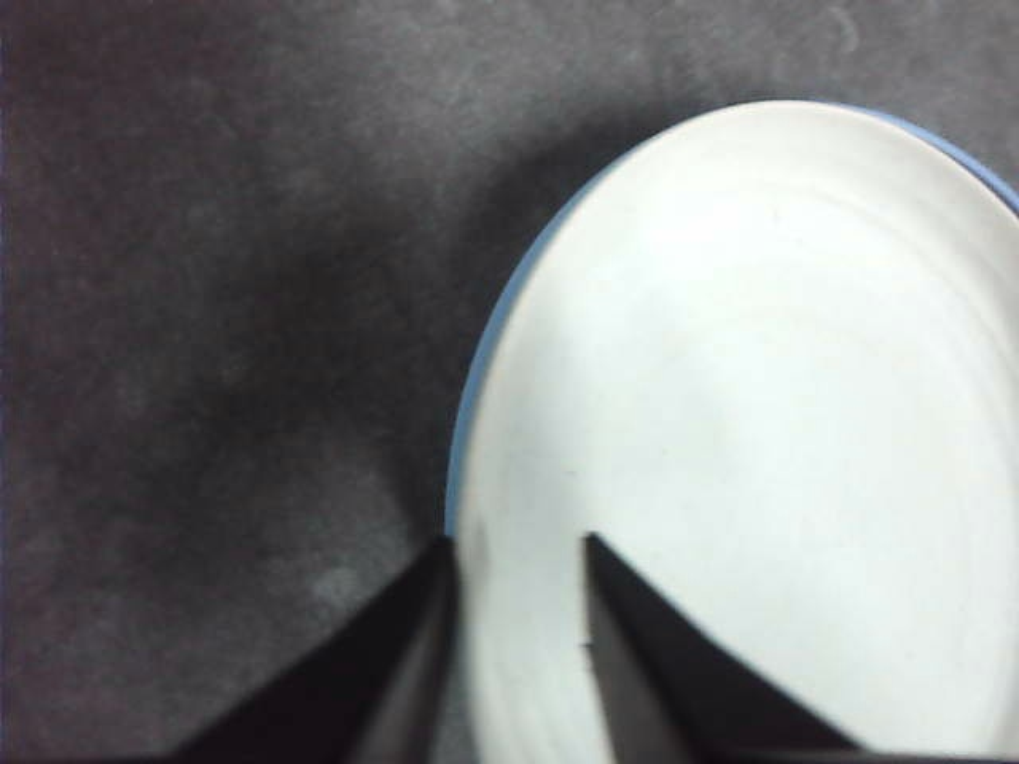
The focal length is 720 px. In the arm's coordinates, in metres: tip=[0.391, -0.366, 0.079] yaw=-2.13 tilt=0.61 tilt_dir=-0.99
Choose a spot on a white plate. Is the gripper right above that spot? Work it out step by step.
White plate: pixel (749, 400)
Spot straight below the gripper: (492, 551)
Error right in the image ≈ 0.071 m
Error up in the image ≈ 0.036 m
Image right, in the arm's axes = (cos(yaw), sin(yaw)) = (cos(-2.13), sin(-2.13)) = (-0.531, -0.848)
Image up, in the arm's axes = (-sin(yaw), cos(yaw)) = (0.848, -0.531)
Move = error right × image right + error up × image up = 0.071 × (-0.531, -0.848) + 0.036 × (0.848, -0.531) = (-0.007, -0.079) m
Goal = tip + move = (0.391, -0.366) + (-0.007, -0.079) = (0.384, -0.445) m
Distance to move = √((-0.007)² + (-0.079)²) = 0.079 m
Lined up (within 0.02 m)? 0.079 ≥ 0.02, so no
